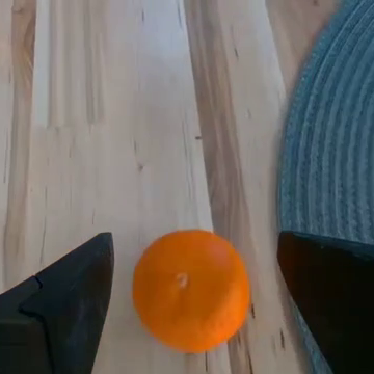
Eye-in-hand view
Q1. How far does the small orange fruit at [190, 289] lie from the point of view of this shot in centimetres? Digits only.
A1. 11.4

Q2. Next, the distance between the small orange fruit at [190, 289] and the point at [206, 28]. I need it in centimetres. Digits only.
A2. 14.3

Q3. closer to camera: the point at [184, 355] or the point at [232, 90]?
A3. point at [184, 355]

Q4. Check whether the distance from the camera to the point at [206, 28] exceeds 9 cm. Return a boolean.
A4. true

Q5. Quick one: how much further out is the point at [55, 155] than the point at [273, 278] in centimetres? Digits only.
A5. 2.4

